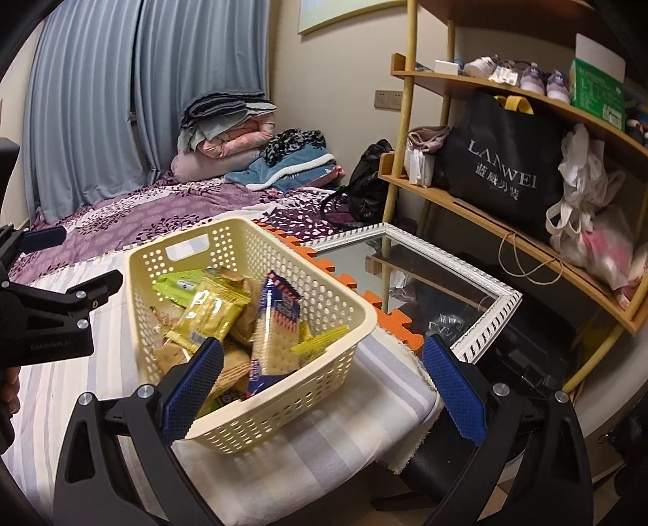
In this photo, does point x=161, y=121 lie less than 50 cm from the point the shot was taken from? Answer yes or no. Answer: no
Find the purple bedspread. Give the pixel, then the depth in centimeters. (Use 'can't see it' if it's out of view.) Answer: x=162, y=215, 88.8 cm
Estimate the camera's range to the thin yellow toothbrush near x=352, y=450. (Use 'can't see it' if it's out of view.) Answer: can't see it
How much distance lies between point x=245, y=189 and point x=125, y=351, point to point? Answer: around 102.8 cm
